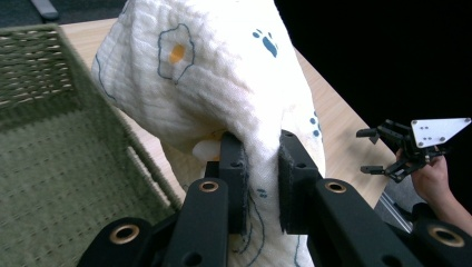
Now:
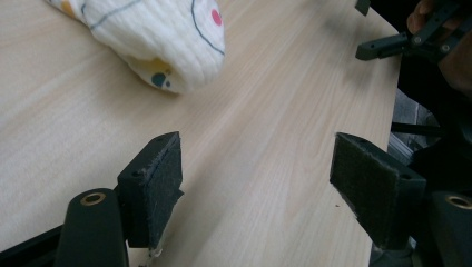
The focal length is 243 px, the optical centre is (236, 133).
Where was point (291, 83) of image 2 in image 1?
[325, 177]
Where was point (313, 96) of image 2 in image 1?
hidden
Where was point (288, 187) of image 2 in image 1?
hidden
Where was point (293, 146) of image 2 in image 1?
hidden
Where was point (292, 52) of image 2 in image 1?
[328, 162]
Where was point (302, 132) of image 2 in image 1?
hidden
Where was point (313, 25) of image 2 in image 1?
[341, 148]
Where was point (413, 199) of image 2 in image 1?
on the gripper
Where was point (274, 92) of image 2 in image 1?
hidden
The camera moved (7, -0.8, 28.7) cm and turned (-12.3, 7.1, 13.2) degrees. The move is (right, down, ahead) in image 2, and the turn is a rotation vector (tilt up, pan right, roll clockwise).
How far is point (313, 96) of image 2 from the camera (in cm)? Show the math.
In image 1: hidden, so can't triangulate
Estimated depth: about 22.2 cm
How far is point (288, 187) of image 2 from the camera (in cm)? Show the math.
In image 1: hidden, so can't triangulate
Estimated depth: about 16.8 cm
